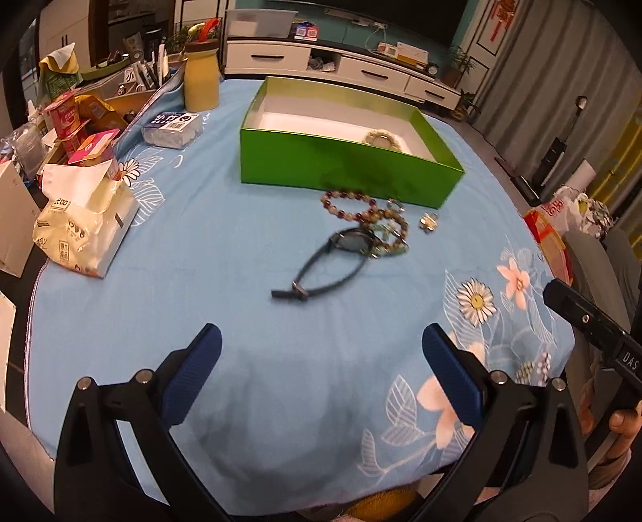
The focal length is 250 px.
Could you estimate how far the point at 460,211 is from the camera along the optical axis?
1.114 ft

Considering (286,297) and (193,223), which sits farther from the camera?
(193,223)

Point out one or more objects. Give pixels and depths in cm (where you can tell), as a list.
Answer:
- gold brooch [428, 222]: 28.6 cm
- red bead bracelet [347, 203]
- wipes pack [173, 129]: 26.5 cm
- yellow bottle [201, 78]: 30.8 cm
- tissue pack [86, 225]
- dark watch [333, 257]: 24.0 cm

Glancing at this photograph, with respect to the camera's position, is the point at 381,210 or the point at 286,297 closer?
the point at 286,297

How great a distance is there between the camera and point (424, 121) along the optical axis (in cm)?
34.8

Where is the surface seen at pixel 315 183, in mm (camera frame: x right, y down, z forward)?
(-7, -83, 281)

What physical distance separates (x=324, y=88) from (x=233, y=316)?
37.2cm

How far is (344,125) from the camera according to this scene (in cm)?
39.9

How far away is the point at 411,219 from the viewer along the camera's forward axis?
0.298m

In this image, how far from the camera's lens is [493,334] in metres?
0.226

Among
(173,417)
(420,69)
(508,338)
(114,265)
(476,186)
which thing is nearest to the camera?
(173,417)

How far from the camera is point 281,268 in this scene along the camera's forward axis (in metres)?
0.221

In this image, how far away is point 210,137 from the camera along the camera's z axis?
31.1cm

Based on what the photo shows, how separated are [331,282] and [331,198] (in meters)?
0.112

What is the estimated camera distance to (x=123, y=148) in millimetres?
254

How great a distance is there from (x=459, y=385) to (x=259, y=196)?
254 mm

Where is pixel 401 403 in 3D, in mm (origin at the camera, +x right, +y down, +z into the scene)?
(67, 124, 171)

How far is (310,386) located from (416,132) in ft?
1.373
